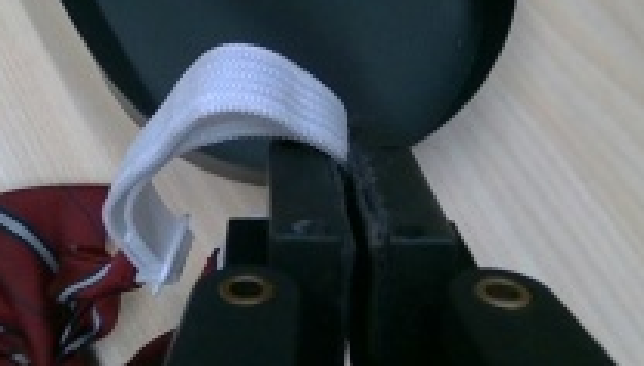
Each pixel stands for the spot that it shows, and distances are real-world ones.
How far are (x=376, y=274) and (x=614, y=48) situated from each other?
231 millimetres

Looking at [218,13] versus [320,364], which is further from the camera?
[218,13]

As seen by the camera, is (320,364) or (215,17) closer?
(320,364)

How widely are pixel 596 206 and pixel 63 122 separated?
7.73 inches

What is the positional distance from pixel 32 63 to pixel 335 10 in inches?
4.47

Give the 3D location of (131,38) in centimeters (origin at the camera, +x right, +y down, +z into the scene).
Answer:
(-7.0, -5.3, 23.8)

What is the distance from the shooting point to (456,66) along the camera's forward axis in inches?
10.11

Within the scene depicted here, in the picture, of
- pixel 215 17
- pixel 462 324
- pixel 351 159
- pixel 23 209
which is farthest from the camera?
pixel 215 17

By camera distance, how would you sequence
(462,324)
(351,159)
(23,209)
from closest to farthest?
(462,324)
(351,159)
(23,209)

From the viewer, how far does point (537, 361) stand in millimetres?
64

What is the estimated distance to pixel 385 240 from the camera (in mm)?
79

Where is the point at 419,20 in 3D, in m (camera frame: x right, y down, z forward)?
(0.037, -0.062, 0.258)

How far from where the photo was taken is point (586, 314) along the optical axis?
25.1 cm

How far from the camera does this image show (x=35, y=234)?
22.0cm

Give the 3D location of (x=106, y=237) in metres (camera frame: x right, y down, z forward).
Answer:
(-0.073, 0.018, 0.225)

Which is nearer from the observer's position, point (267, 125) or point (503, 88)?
point (267, 125)

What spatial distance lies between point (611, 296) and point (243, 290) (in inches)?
8.43

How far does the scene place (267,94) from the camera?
107 mm

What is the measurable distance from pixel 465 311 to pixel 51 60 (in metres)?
0.205

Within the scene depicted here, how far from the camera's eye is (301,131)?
106 mm

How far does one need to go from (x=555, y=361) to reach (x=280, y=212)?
0.035 m

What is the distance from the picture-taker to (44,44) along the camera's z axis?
0.233 m

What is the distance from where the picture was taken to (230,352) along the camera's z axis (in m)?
0.063
